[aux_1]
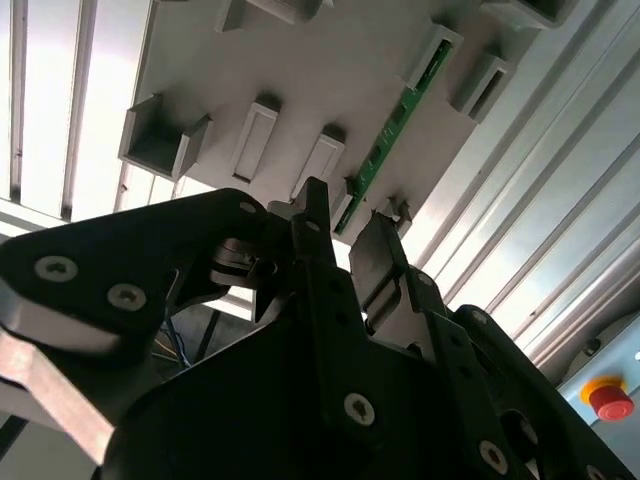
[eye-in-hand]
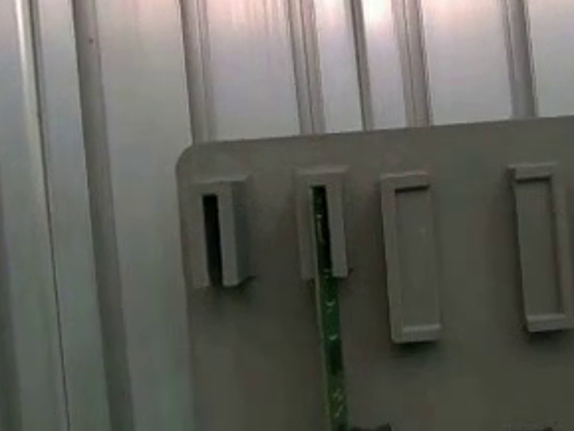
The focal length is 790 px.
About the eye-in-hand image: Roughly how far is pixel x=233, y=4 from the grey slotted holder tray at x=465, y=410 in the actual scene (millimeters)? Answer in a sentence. From pixel x=233, y=4 to the grey slotted holder tray at x=465, y=410 it is 171 millimeters.
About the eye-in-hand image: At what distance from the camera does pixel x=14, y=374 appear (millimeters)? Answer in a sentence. The camera is separated from pixel x=14, y=374 by 308 millimeters.
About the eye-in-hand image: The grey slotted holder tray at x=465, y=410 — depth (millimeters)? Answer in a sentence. From the lens, the grey slotted holder tray at x=465, y=410 is about 282 millimeters away.
